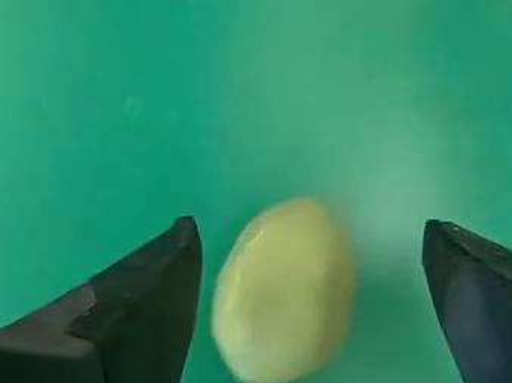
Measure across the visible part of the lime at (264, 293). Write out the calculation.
Actual size ≈ 4.3 cm
Opposite edges: (215, 287), (352, 305)
Apparent size = √((352 - 215)² + (305 - 287)²) = 138 px
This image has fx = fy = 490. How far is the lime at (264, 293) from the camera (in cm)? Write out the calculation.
Distance = focal length × actual size / apparent size = 490 × 4.3 / 138 = 15.3 cm
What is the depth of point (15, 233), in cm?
18.1
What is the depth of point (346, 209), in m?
0.187
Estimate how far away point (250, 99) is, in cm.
19.3
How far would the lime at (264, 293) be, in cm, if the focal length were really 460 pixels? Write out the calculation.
Distance = focal length × actual size / apparent size = 460 × 4.3 / 138 = 14.3 cm
